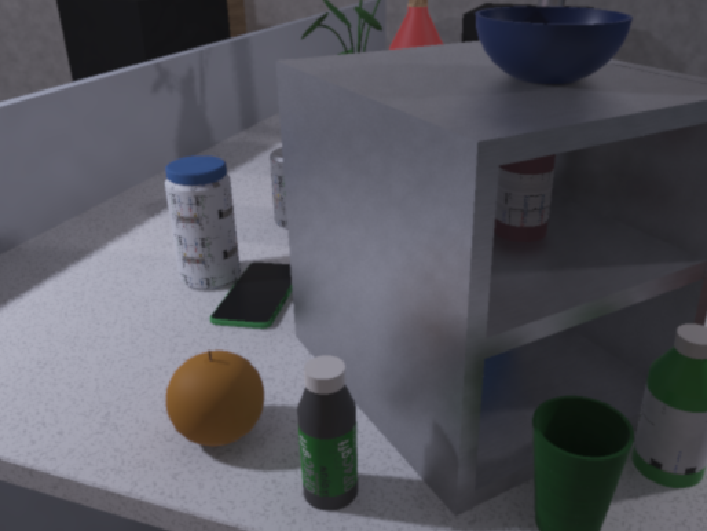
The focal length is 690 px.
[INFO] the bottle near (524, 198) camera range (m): 0.585
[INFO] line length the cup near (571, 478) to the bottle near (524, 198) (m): 0.238
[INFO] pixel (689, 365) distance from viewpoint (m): 0.509
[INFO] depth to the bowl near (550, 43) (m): 0.491
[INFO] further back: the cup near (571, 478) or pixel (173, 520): pixel (173, 520)
